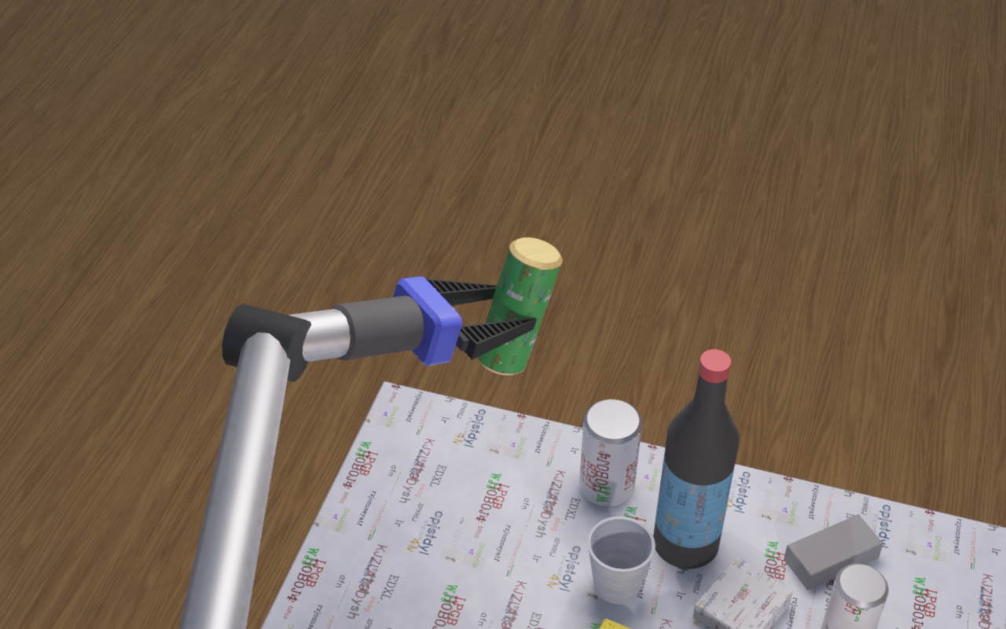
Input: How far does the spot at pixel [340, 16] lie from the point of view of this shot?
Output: 408 centimetres
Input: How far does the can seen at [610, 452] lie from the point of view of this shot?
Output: 158 centimetres
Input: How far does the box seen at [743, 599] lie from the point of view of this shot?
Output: 153 centimetres
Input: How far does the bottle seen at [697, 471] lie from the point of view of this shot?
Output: 147 centimetres
